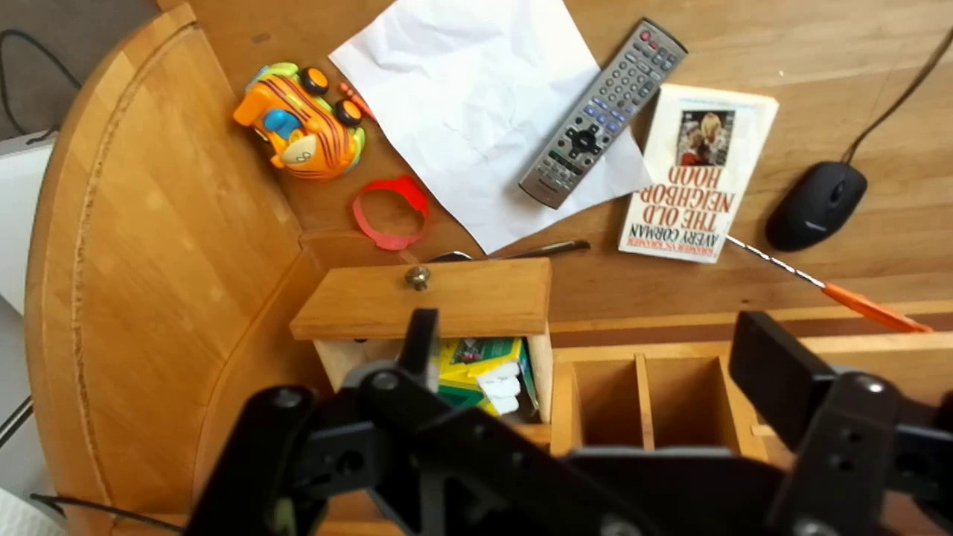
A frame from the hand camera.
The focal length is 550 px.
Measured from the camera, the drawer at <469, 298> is 0.43 m away.
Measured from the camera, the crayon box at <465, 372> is 0.43 m away.
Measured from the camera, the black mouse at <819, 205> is 0.53 m away.
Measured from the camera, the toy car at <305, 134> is 0.53 m away.
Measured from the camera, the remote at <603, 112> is 0.51 m away.
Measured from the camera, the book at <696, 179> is 0.54 m away.
